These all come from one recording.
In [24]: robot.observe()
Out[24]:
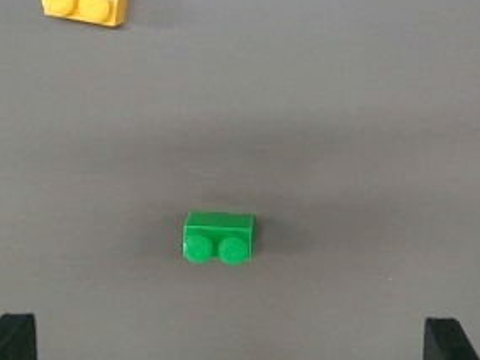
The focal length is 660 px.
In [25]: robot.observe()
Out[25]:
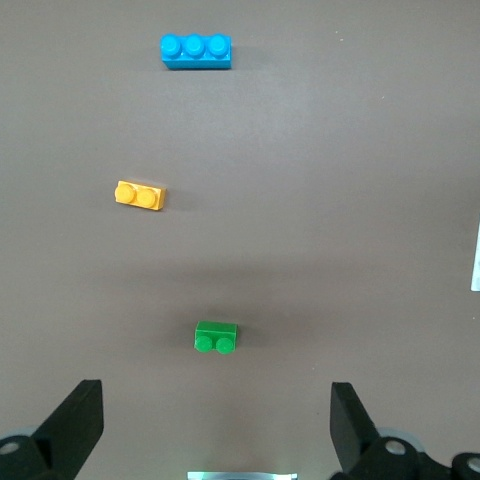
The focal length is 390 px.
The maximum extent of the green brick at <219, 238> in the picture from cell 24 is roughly 2.5 inches.
